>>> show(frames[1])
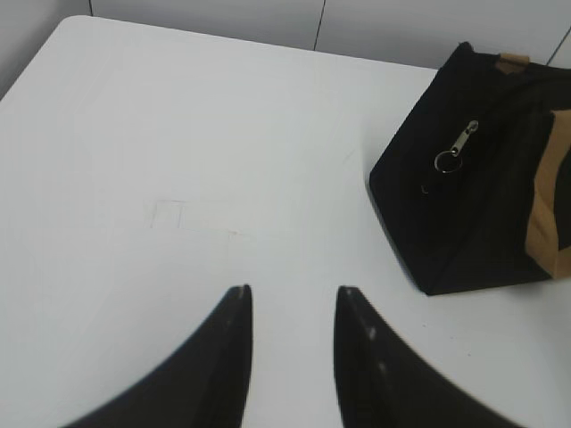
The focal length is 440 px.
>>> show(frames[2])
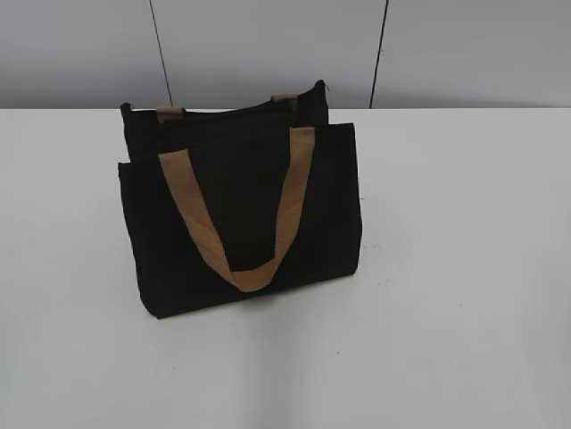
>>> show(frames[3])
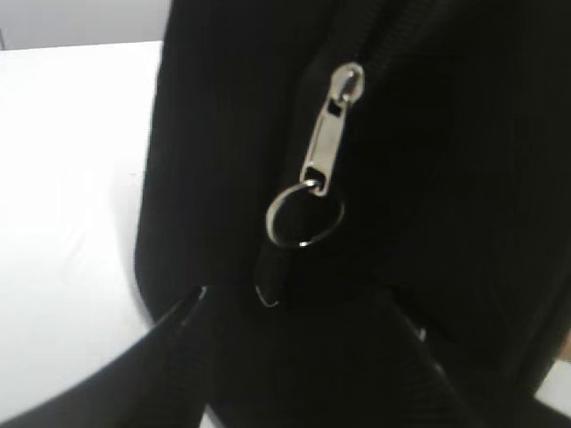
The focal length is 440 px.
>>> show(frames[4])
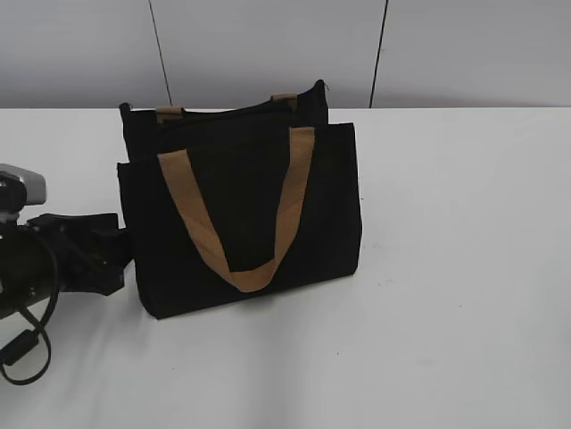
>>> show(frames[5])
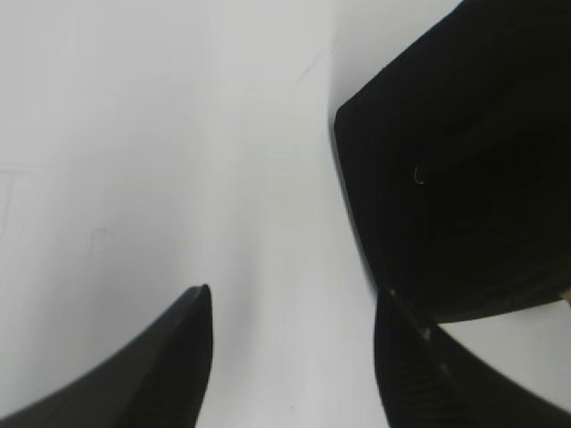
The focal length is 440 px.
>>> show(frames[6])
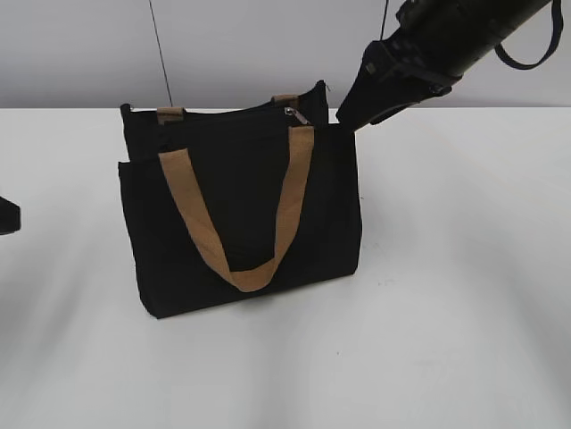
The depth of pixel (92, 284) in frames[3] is twenty-two centimetres.
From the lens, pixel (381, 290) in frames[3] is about eleven centimetres away.
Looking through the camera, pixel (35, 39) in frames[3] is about forty-seven centimetres away.
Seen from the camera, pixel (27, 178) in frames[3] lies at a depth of twenty-seven centimetres.
